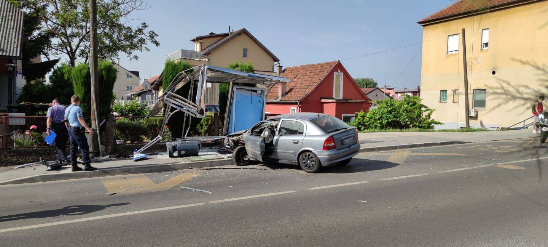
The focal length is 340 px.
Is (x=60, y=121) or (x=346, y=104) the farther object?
(x=346, y=104)

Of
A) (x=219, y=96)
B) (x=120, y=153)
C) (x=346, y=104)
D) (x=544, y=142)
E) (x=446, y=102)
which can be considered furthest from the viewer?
(x=346, y=104)

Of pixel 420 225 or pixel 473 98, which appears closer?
pixel 473 98

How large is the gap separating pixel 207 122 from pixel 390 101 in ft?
47.6

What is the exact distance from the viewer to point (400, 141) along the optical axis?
15000mm

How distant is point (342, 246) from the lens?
4.18 meters

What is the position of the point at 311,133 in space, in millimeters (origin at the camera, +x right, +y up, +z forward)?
(984, -275, 9008)

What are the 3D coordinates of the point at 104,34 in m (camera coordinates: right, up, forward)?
(-10.52, 5.50, 21.25)

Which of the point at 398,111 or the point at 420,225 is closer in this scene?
the point at 420,225

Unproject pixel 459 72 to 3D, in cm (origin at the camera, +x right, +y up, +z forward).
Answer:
(180, 49, 332)

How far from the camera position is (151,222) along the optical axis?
5105 mm

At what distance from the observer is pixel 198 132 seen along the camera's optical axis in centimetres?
1359

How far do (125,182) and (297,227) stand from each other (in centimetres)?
503

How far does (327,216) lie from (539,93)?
13.3 ft

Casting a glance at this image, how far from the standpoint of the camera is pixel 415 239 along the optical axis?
4.32 m

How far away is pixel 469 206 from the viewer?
5.69 meters

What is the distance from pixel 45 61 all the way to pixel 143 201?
1823 centimetres

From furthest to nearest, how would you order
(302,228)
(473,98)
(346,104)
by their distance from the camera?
(346,104) > (302,228) > (473,98)

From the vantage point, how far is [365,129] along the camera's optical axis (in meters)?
23.6

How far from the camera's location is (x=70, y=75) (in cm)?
1212

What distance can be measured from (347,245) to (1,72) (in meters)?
18.4

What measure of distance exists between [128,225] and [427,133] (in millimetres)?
17305

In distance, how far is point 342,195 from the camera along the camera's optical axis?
6516mm
